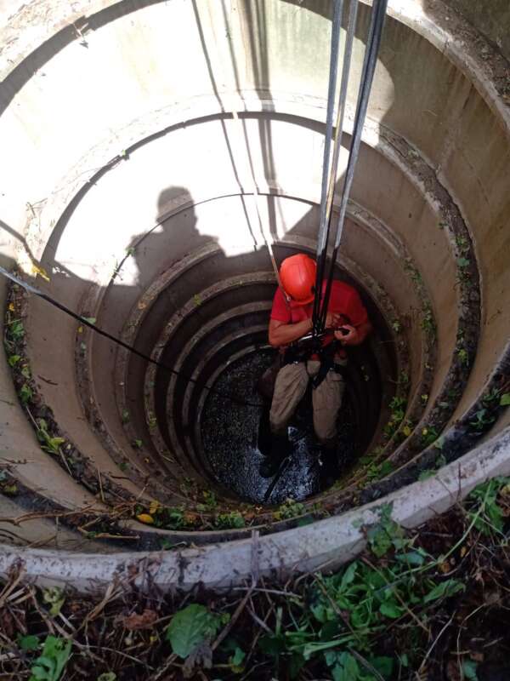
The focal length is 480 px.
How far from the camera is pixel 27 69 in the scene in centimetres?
389

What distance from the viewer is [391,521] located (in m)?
2.02

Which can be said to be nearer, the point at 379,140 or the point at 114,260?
the point at 379,140

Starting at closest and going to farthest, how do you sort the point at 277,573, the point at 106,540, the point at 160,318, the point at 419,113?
1. the point at 277,573
2. the point at 106,540
3. the point at 419,113
4. the point at 160,318

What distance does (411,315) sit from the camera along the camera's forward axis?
4.93 meters

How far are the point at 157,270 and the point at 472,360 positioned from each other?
383cm

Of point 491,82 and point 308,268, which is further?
point 308,268

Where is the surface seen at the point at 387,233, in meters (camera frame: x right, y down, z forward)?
(1.39, -1.12, 5.03)

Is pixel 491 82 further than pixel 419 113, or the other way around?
pixel 419 113

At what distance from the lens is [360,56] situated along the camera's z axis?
4074 mm

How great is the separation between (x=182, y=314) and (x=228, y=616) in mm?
4812

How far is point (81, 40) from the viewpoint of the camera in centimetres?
397

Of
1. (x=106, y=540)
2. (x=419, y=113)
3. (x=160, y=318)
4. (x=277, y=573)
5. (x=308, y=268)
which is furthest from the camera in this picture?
(x=160, y=318)

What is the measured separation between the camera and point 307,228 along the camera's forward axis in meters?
5.98

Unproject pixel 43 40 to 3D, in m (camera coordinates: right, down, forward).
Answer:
(-1.66, -2.36, 3.76)

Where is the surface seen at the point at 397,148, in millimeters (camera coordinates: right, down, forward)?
(1303, -1754, 4375)

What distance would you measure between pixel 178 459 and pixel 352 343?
2501mm

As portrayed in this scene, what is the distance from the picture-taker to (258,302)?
702 cm

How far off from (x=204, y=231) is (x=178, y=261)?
491 mm

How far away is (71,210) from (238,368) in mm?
3541

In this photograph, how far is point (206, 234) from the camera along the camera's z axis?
19.7 ft

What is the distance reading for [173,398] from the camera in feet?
21.4

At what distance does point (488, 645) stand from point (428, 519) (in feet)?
1.61
